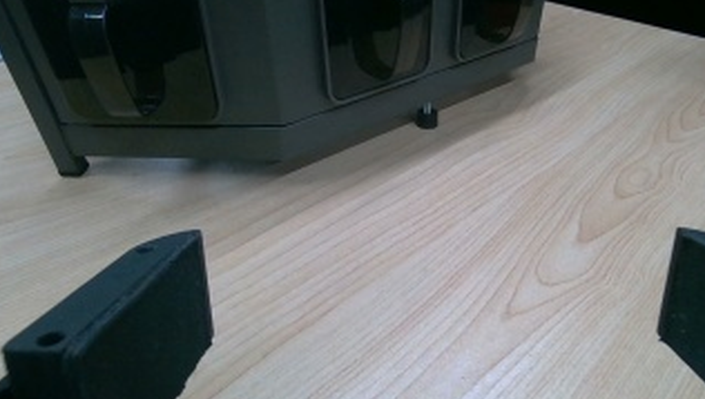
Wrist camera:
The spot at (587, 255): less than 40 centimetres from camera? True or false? True
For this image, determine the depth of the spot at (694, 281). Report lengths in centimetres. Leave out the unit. 8.3
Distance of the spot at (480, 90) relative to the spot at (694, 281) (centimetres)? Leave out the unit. 35.7
